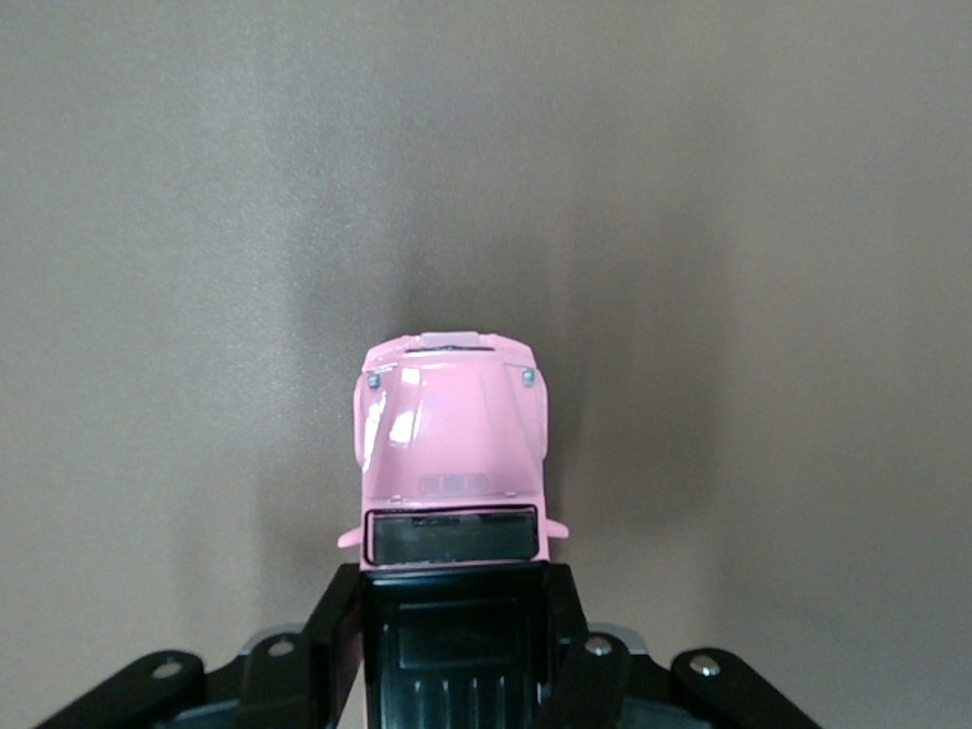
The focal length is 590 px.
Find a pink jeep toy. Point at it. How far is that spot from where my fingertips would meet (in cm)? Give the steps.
Where the fingertips would meet: at (453, 593), depth ≈ 16.4 cm
Pink jeep toy: at (450, 403), depth ≈ 13.9 cm
Ahead = object depth - fingertip depth = 13.9 - 16.4 = -2.5 cm
Right of the fingertips ≈ 0.1 cm
Down from the fingertips ≈ -5.5 cm
Total distance = √(ahead² + right² + down²) = √((-2.5)² + 0.1² + (-5.5)²) = 6.0 cm
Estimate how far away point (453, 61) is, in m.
0.17
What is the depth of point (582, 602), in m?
0.18
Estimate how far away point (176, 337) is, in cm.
16.3
